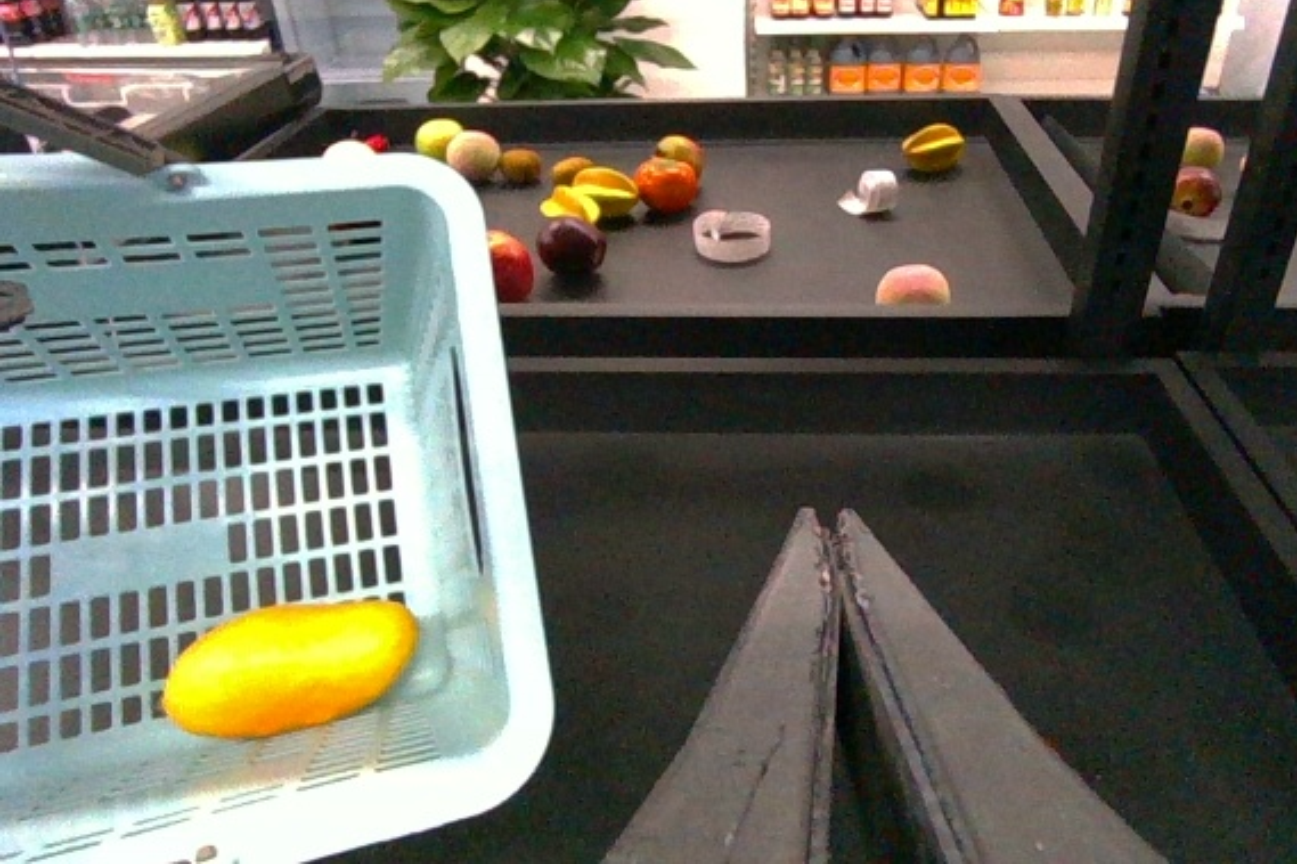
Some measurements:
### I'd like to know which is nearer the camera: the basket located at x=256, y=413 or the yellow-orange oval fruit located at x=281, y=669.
The yellow-orange oval fruit.

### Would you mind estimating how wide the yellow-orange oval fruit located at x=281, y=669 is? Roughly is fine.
6 centimeters.

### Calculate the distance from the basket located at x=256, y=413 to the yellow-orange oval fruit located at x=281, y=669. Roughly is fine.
16 centimeters.

